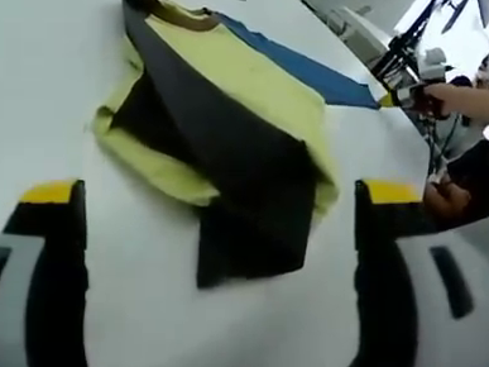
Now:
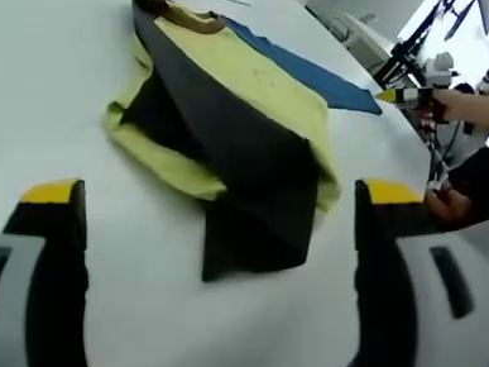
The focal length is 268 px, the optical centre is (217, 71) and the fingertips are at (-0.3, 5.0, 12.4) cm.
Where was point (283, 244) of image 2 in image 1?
[279, 248]
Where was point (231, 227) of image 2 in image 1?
[226, 232]
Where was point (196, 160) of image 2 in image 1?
[188, 164]
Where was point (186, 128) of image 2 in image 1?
[178, 131]
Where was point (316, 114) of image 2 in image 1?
[313, 112]
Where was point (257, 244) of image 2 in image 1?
[252, 250]
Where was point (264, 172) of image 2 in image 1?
[258, 177]
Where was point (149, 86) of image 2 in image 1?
[140, 88]
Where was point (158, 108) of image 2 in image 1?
[149, 111]
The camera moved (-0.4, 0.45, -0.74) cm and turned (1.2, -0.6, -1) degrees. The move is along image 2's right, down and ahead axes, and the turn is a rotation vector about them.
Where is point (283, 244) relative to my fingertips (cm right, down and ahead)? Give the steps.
Match in image 1: (279, 248)
Lens distortion: too large to triangulate
Depth by eye ≈ 15.1 cm
Right of the camera ≈ 4.5 cm
Down from the camera ≈ 11.8 cm
Offset = (right, down, depth) − fingertips = (4.5, 11.8, 15.1) − (-0.3, 5.0, 12.4) = (4.8, 6.8, 2.7) cm
Between the fingers? no
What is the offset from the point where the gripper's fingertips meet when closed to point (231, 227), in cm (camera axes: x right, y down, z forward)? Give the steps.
Match in image 1: (226, 232)
Lens distortion: too large to triangulate
Depth by eye ≈ 16.3 cm
Right of the camera ≈ 1.0 cm
Down from the camera ≈ 10.8 cm
Offset = (right, down, depth) − fingertips = (1.0, 10.8, 16.3) − (-0.3, 5.0, 12.4) = (1.3, 5.8, 3.9) cm
Between the fingers? no
